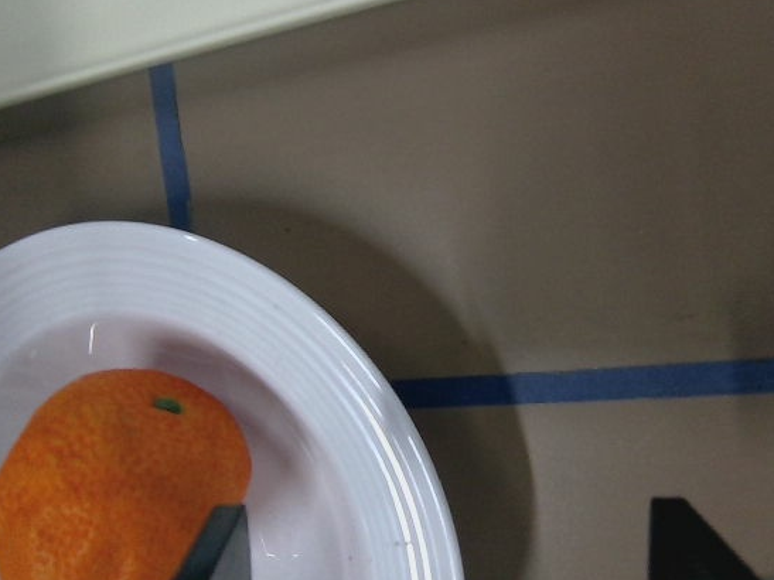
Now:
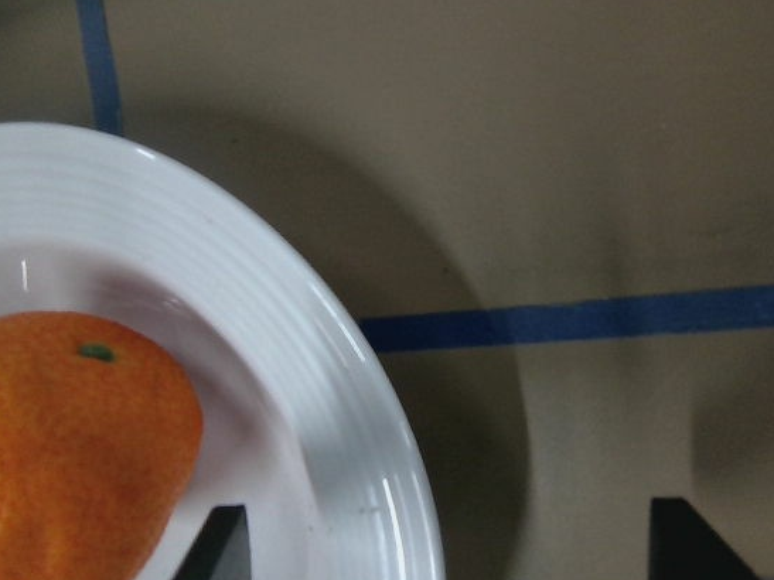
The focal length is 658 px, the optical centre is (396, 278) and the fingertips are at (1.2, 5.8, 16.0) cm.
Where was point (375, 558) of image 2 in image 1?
out of view
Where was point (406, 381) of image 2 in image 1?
[431, 431]
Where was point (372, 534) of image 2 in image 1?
[405, 564]
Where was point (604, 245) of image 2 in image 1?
[594, 325]
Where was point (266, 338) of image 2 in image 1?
[314, 397]
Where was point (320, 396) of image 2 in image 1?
[360, 446]
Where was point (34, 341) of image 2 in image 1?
[120, 395]
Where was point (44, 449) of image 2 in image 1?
[124, 484]
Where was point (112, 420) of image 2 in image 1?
[177, 463]
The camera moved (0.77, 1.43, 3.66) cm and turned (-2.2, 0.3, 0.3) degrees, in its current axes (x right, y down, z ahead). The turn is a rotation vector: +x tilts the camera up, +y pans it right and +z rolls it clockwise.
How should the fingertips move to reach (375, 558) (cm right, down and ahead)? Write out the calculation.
In image 1: out of view, so can't triangulate
Estimated depth ≈ 16.0 cm
Right of the camera = (x − centre x) × depth / focal length = (375 − 396) × 16.0 / 658 = -0.5 cm
Down from the camera = (y − centre y) × depth / focal length = (558 − 278) × 16.0 / 658 = 6.8 cm
From the fingertips = (right, down, depth) − fingertips = (-0.5, 6.8, 16.0) − (1.2, 5.8, 16.0) = (-1.7, 1.0, 0.0) cm
Between the fingers? yes
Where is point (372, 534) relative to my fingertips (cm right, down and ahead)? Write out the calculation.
In image 1: (405, 564)
Lens distortion: small
Corrected for the turn = (405, 564) rotated by (2.2, -0.3, -0.3) degrees = (403, 534)
Shift in x = 403 − 372 = 31 px
Pixels from centre = 403 − 396 = 7 px
Depth = (focal length × move right − pixels from centre × move ahead) / shift = (658 × 0.77 − 7 × 3.66) / 31 = (506.66 − 25.62) / 31 = 481.04 / 31 = 15.5 cm
Right of the camera = (x − centre x) × depth / focal length = (372 − 396) × 15.5 / 658 = -0.6 cm
Down from the camera = (y − centre y) × depth / focal length = (534 − 278) × 15.5 / 658 = 6.0 cm
From the fingertips = (right, down, depth) − fingertips = (-0.6, 6.0, 15.5) − (1.2, 5.8, 16.0) = (-1.8, 0.2, -0.5) cm
Between the fingers? yes
